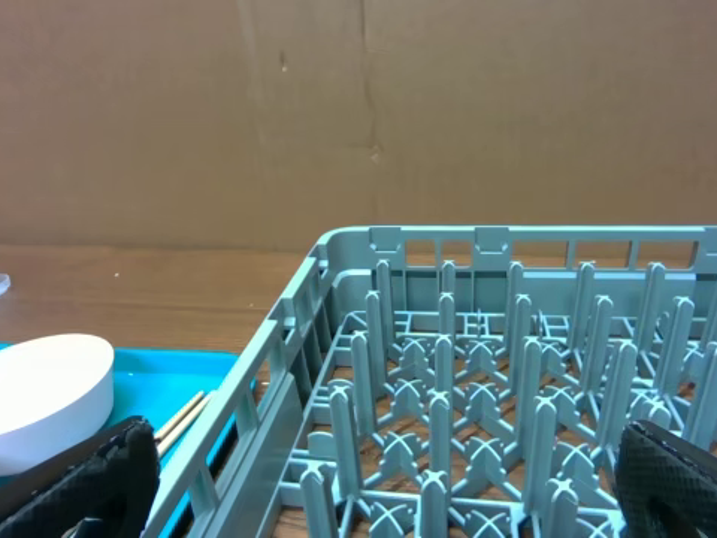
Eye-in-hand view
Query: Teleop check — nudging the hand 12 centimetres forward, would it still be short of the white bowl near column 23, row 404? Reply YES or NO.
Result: YES
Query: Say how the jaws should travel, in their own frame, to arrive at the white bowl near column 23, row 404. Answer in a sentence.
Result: Go 27.9 centimetres to the left, 17.7 centimetres down and 21.6 centimetres forward.
